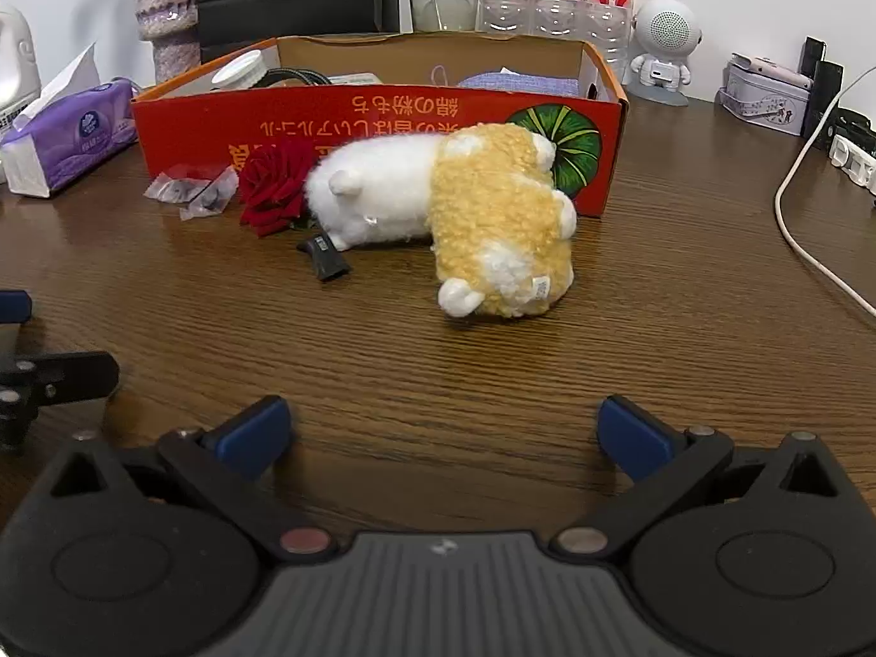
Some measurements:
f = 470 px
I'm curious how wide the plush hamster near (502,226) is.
~5.9 centimeters
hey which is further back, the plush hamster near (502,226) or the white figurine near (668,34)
the white figurine
